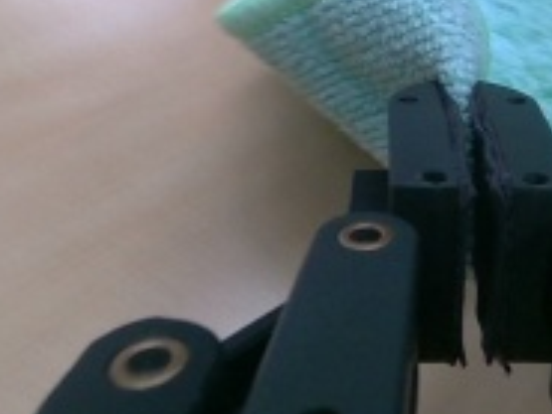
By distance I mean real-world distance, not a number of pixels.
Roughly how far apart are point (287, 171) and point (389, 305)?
0.400 ft

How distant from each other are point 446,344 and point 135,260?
4.20 inches

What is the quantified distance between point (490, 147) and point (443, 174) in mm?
12

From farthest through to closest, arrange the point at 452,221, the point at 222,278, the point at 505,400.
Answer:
the point at 222,278
the point at 505,400
the point at 452,221

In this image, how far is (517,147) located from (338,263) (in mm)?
33

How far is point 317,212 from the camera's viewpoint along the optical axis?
0.584ft

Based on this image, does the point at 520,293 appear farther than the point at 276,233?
No

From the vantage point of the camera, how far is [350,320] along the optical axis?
0.211 feet

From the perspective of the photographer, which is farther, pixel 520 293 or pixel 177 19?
pixel 177 19

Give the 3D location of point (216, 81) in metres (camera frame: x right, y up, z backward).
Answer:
(-0.017, 0.038, -0.204)

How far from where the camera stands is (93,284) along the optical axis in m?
0.17

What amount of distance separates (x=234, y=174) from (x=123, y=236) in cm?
3.2

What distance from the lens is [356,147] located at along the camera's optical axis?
0.19 metres

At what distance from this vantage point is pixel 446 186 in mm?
81

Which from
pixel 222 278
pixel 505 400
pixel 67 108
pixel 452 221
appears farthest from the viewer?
pixel 67 108

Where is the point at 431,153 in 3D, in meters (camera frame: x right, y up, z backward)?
(0.022, 0.007, -0.089)

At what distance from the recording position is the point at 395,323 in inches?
2.48

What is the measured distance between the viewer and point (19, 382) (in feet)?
0.54

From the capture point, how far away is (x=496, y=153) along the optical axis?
8.9 centimetres

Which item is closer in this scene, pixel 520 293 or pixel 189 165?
pixel 520 293

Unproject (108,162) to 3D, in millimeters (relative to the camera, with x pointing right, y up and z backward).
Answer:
(-45, 13, -192)

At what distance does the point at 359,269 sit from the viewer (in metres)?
0.07
